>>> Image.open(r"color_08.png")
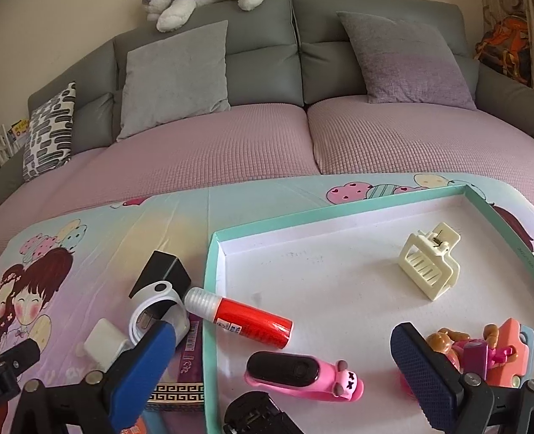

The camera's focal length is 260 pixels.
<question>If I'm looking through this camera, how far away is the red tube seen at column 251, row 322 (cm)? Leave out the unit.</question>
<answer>15.7</answer>
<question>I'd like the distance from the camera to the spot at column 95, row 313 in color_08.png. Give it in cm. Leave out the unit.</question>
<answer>21.9</answer>
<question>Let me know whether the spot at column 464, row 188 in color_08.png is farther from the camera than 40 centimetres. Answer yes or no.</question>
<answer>no</answer>
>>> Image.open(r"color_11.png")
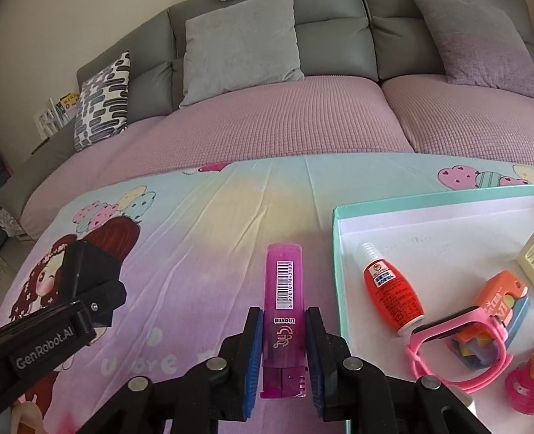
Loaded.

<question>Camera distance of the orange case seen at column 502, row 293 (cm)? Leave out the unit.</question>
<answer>11.1</answer>
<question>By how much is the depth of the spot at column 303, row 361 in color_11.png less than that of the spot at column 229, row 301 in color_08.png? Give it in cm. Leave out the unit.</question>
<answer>6.5</answer>
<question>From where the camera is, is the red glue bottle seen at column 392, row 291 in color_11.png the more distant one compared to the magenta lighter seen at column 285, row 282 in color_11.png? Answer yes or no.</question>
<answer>yes</answer>
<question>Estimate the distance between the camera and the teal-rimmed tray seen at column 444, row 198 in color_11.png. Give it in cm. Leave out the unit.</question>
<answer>18.3</answer>
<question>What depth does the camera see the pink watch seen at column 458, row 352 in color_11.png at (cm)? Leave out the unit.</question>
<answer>11.2</answer>
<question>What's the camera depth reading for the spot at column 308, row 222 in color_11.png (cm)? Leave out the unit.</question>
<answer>23.9</answer>
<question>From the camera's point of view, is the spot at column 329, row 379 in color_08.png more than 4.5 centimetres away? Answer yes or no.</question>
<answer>yes</answer>
